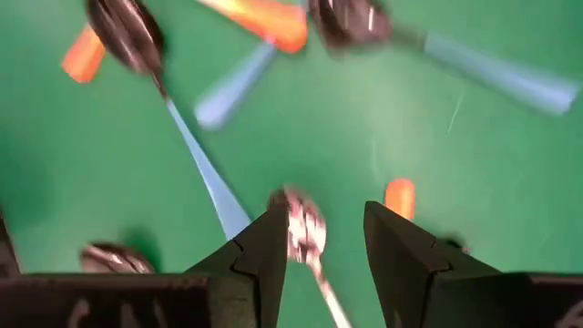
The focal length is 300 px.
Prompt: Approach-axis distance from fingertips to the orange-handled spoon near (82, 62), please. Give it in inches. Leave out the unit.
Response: 5.3

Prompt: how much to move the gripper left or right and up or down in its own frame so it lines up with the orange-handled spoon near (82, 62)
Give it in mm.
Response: 169 left, 51 up

